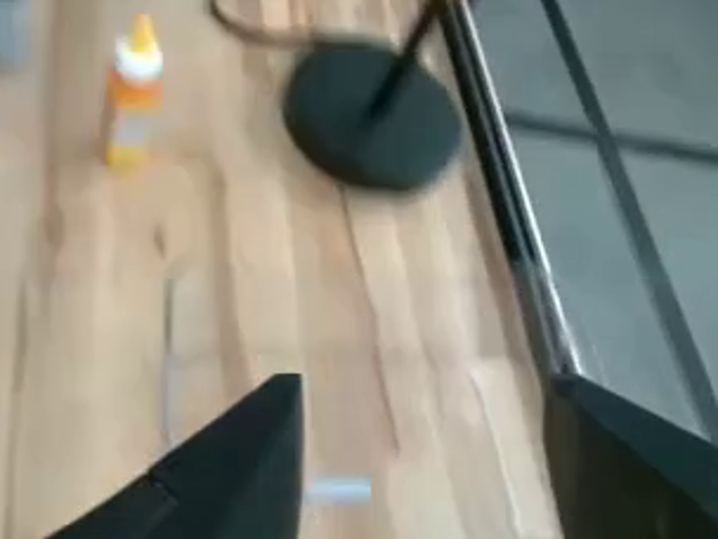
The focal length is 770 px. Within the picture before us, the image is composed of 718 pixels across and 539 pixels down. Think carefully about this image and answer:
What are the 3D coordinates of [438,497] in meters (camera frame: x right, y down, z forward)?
(0.052, 0.148, 0.495)

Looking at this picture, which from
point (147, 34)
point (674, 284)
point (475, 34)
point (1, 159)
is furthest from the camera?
point (674, 284)

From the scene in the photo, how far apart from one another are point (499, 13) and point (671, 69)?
0.648 metres

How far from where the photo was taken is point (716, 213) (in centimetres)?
219.8

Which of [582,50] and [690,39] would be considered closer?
[582,50]

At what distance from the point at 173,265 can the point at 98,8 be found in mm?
236

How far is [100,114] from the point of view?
554 millimetres

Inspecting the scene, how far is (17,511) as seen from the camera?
40.1cm

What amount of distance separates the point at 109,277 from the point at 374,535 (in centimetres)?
23.1

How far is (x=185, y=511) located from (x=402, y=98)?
602 millimetres

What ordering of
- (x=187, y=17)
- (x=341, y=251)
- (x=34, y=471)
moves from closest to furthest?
(x=34, y=471) → (x=341, y=251) → (x=187, y=17)

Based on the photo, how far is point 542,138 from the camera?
2087mm

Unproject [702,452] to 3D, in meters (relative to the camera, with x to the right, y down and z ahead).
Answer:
(0.035, 0.019, 0.077)

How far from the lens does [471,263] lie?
2.011 feet

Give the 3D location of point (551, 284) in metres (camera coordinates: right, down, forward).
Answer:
(0.154, 0.012, 0.614)

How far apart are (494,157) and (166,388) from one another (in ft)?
1.149

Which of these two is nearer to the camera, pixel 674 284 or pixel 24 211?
pixel 24 211

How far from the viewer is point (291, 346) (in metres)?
0.513

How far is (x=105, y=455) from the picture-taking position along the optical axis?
0.434m

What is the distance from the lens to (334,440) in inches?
19.27

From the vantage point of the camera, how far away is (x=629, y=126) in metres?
2.264

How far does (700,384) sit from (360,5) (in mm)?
1468
